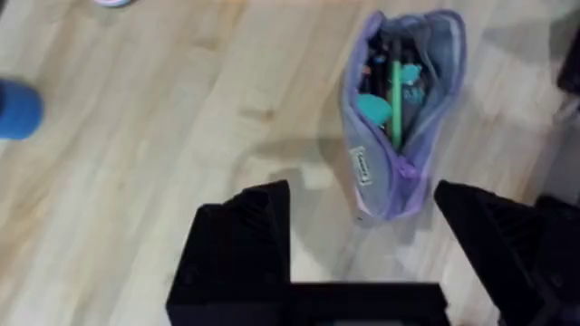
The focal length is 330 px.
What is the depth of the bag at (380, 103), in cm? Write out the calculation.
True span ≈ 9.6 cm
Opposite edges: (341, 91), (441, 123)
Span in the image = √((441 - 341)² + (123 - 91)²) = 105 px
Distance from the camera = focal length × true span / span in the image = 330 × 9.6 / 105 = 30.2 cm
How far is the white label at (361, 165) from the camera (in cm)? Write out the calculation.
True span ≈ 4.1 cm
Opposite edges: (356, 147), (367, 185)
Span in the image = √((367 - 356)² + (185 - 147)²) = 40 px
Distance from the camera = focal length × true span / span in the image = 330 × 4.1 / 40 = 33.8 cm
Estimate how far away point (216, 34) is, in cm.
42.2
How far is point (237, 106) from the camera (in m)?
0.413
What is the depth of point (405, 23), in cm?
35.7
